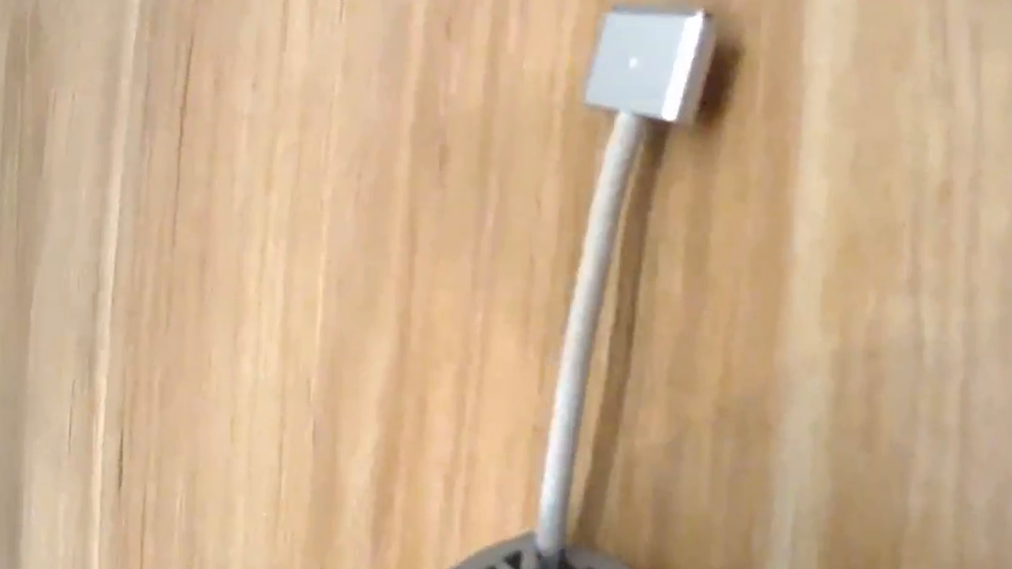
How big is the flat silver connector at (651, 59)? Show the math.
Physical span ≈ 1.3 cm
Endpoints: (638, 117), (663, 9)
Apparent span = √((663 - 638)² + (117 - 9)²) = 111 px
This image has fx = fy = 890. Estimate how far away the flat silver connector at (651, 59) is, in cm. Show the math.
Distance from the camera = focal length · physical span / apparent span = 890 · 1.3 / 111 = 10.4 cm
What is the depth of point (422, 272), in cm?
14.3
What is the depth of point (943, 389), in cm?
8.8
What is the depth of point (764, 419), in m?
0.101
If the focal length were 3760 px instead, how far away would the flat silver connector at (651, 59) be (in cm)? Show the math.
Distance from the camera = focal length · physical span / apparent span = 3760 · 1.3 / 111 = 44.0 cm
